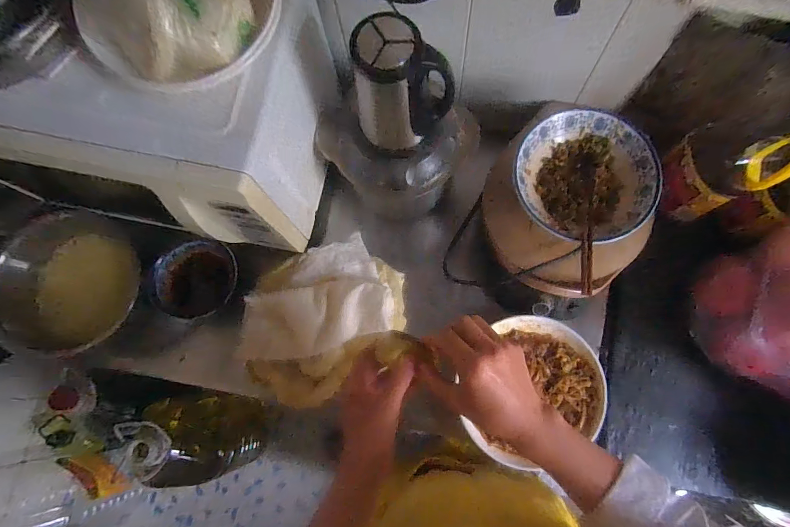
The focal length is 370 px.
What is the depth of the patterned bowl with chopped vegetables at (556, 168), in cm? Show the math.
Edges: (513, 174), (661, 174)
Real size ≈ 22.5 cm
Size in the image = 661 - 513 = 148 px
Distance = focal length × real size / size in the image = 370 × 22.5 / 148 = 56.2 cm
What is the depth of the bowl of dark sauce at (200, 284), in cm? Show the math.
Edges: (150, 279), (238, 279)
Real size ≈ 15.9 cm
Size in the image = 238 - 150 = 88 px
Distance = focal length × real size / size in the image = 370 × 15.9 / 88 = 66.9 cm
